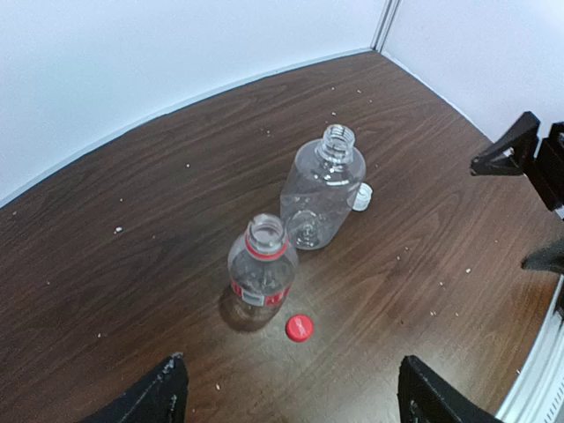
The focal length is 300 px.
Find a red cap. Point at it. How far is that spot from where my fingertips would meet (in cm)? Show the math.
Where the fingertips would meet: at (293, 374), depth ≈ 9.3 cm
Red cap: at (300, 325), depth ≈ 31.4 cm
Forward = object depth - fingertip depth = 31.4 - 9.3 = 22.1 cm
Right of the fingertips ≈ 1.1 cm
Down from the fingertips ≈ 6.3 cm
Distance = √(forward² + right² + down²) = √(22.1² + 1.1² + 6.3²) = 23.0 cm
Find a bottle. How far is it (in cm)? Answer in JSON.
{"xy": [328, 172], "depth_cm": 26.3}
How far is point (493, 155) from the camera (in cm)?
20.5
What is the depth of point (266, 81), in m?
0.553
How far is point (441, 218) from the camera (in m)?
0.435
